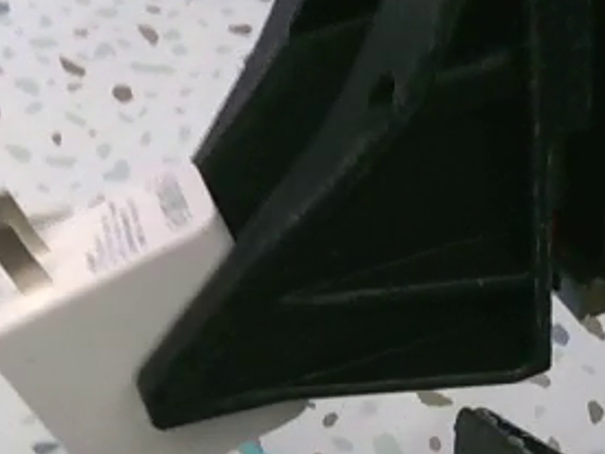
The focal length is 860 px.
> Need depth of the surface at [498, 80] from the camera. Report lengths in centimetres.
13.9
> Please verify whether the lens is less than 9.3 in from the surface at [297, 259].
yes
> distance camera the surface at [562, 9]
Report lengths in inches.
5.1
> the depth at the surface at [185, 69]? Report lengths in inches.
24.6
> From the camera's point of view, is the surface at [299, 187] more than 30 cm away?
no
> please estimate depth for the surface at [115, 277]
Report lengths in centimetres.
15.9
